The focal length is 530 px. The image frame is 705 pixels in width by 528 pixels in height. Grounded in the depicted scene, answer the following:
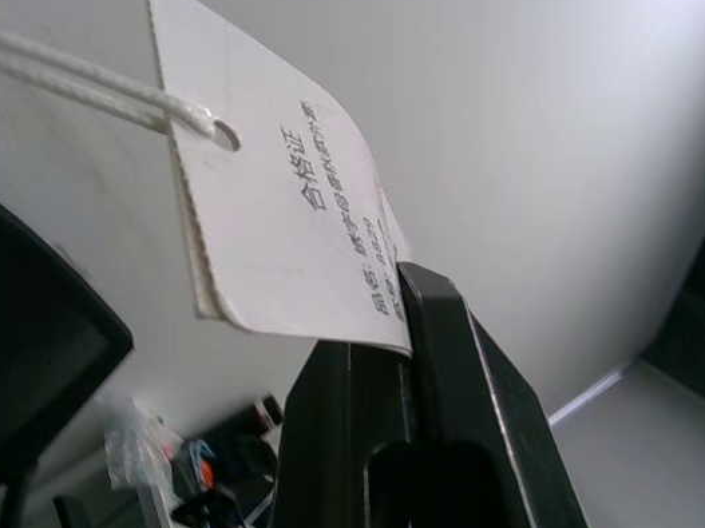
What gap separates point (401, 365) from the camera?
6.9cm

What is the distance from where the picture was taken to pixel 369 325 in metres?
0.069

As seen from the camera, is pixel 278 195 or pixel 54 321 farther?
pixel 54 321

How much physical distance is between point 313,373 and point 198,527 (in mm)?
1052

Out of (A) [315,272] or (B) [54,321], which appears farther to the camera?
(B) [54,321]

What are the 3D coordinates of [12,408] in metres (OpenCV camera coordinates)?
(-0.522, 0.222, 0.798)

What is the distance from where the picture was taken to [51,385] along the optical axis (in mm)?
815

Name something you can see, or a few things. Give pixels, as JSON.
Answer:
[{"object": "white string", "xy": [43, 71]}]

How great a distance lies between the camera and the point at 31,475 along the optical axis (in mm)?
844

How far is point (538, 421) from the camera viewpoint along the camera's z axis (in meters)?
0.065

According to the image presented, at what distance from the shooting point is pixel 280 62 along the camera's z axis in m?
0.104

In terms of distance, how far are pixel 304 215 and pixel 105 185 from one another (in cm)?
75.9

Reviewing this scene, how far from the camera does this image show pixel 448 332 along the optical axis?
72 millimetres

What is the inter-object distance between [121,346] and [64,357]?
8.3 cm

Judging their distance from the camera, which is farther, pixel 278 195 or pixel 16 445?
pixel 16 445

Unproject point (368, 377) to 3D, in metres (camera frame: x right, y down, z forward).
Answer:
(0.002, 0.014, 0.067)

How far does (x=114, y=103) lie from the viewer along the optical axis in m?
0.077

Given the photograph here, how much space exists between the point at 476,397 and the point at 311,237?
0.030 meters
